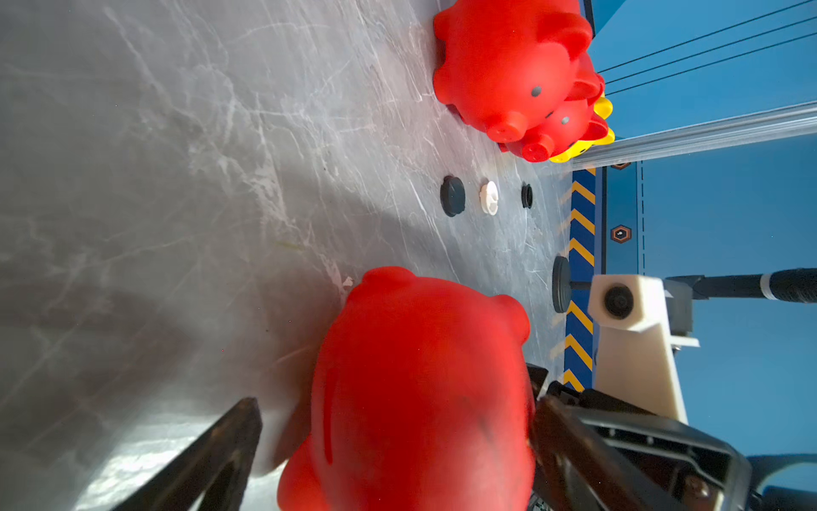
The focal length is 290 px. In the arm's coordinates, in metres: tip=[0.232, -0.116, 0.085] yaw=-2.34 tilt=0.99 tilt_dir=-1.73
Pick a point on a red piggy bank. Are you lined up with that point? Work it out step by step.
Red piggy bank: at (515, 43)
Where the gripper would land, going straight down: (391, 409)
Gap right in the picture ≈ 0.122 m
Gap up in the picture ≈ 0.184 m
Picture right, in the arm's axes = (cos(yaw), sin(yaw)) = (cos(-2.34), sin(-2.34)) = (-0.696, -0.718)
Picture up, in the arm's axes = (-sin(yaw), cos(yaw)) = (0.718, -0.696)
Move = gap right × picture right + gap up × picture up = 0.122 × (-0.696, -0.718) + 0.184 × (0.718, -0.696) = (0.047, -0.216) m
Goal = tip + move = (0.232, -0.116) + (0.047, -0.216) = (0.279, -0.332) m
Distance to move = √(0.047² + (-0.216)²) = 0.221 m
Lined up (within 0.02 m)? 0.221 ≥ 0.02, so no
